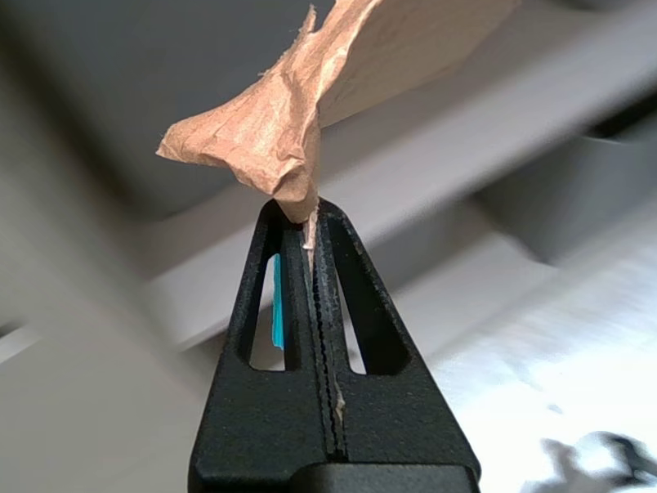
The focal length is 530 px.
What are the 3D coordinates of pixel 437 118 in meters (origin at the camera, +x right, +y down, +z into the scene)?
(0.097, -0.117, 0.501)

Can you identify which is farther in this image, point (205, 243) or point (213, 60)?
point (205, 243)

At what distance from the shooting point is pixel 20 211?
0.215m

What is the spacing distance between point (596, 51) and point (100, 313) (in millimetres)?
493

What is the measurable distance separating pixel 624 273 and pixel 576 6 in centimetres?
48.0

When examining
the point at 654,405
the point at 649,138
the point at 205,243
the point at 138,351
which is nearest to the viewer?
the point at 138,351

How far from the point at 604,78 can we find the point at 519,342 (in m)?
0.434

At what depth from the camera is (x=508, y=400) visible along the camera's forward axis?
31.05 inches

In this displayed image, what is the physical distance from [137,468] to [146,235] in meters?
0.205

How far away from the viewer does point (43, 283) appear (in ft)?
0.828

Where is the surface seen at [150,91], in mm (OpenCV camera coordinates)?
(-116, -101, 332)

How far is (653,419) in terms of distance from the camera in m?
0.768

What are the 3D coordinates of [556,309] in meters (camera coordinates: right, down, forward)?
(0.333, 0.092, 0.844)

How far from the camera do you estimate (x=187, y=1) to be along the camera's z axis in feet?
0.992

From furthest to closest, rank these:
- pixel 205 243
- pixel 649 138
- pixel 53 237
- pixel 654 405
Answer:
1. pixel 654 405
2. pixel 649 138
3. pixel 205 243
4. pixel 53 237

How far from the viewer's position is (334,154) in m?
0.489

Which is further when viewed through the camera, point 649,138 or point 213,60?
point 649,138

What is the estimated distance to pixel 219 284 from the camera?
0.427 m

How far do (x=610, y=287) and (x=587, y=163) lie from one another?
0.320m

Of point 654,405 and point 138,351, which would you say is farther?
point 654,405

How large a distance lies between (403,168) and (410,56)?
1.157 ft

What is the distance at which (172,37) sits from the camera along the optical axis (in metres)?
0.313

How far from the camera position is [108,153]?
1.161ft
